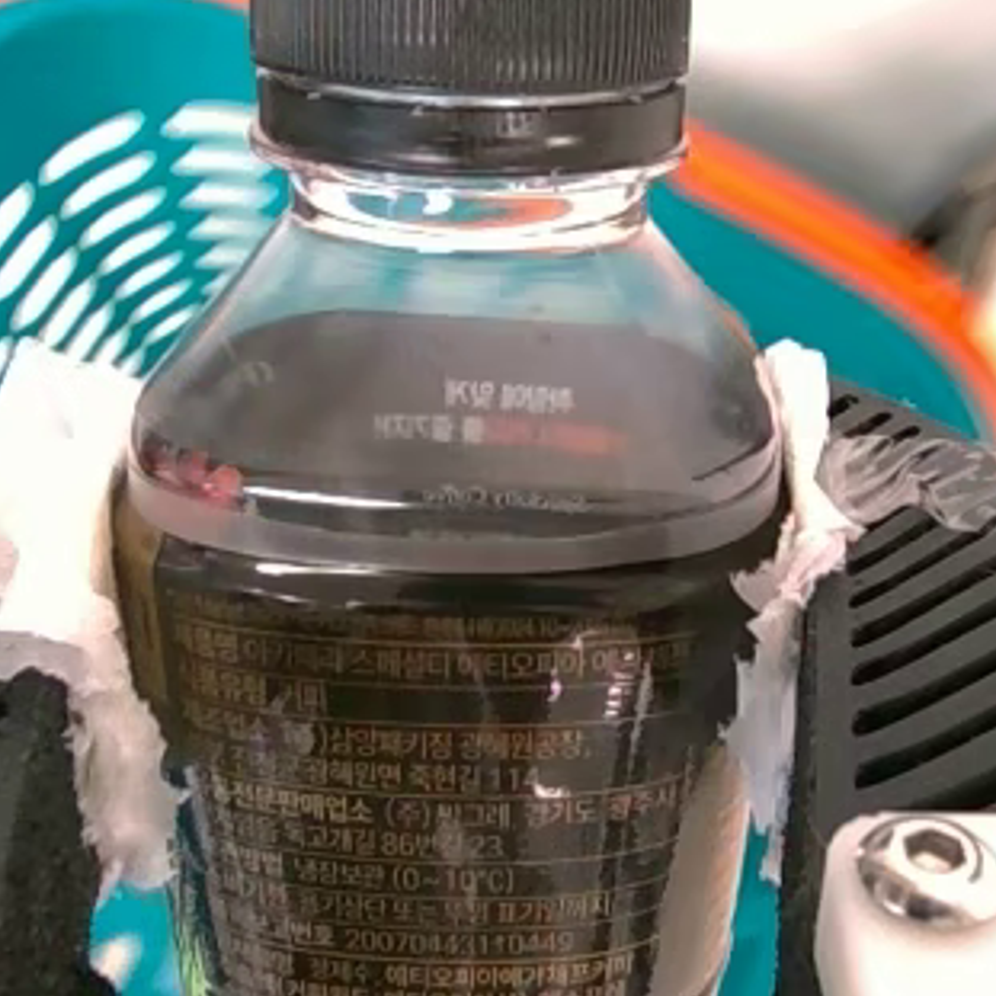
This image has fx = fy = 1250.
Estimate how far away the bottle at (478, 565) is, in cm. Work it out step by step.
Real size ≈ 5.0 cm
Opposite edges: (120, 565), (754, 565)
Size in the image = 754 − 120 = 634 px
Depth = focal length × real size ÷ size in the image = 1250 × 5.0 ÷ 634 = 9.9 cm
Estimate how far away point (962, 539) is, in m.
0.102
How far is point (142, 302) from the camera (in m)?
0.335
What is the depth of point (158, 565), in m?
0.096
